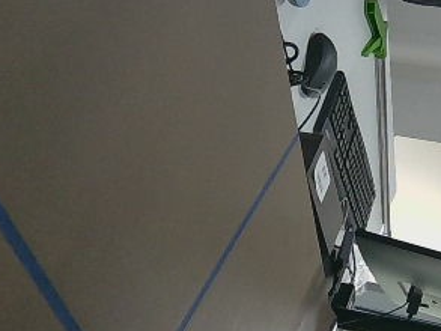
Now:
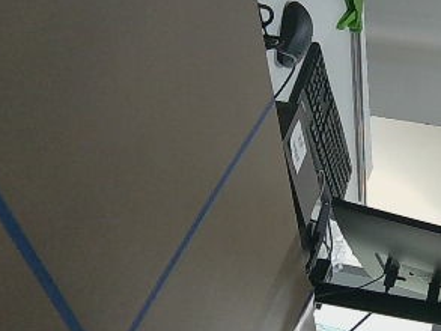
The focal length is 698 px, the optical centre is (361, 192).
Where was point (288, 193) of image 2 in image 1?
[311, 224]
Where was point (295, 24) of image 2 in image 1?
[320, 57]
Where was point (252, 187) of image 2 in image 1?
[275, 222]
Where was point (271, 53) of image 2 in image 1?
[296, 88]
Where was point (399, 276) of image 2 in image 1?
[422, 303]
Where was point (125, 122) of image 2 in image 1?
[152, 169]
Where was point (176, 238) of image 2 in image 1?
[201, 277]
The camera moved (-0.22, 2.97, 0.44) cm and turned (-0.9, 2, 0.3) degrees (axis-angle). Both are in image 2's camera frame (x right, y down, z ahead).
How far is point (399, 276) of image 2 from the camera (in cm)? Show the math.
In image 1: (422, 303)
Lens distortion: small
Without the rotation = (422, 303) rotated by (0.9, -2, -0.3) degrees = (398, 291)
Parallax in y = 291 - 276 = 15 px
Pixels from centre = 291 - 192 = 99 px
Depth = (focal length · move down - pixels from centre · move ahead) / parallax = (698 · 2.97 - 99 · 0.44) / 15 = (2073.06 - 43.56) / 15 = 2029.5 / 15 = 135.3 cm
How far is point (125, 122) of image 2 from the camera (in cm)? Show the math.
In image 1: (152, 169)
Lens distortion: small
Without the rotation = (152, 169) rotated by (0.9, -2, -0.3) degrees = (125, 159)
Parallax in y = 159 - 122 = 37 px
Pixels from centre = 159 - 192 = -33 px
Depth = (focal length · move down - pixels from centre · move ahead) / parallax = (698 · 2.97 - (-33) · 0.44) / 37 = (2073.06 - (-14.52)) / 37 = 2087.58 / 37 = 56.4 cm
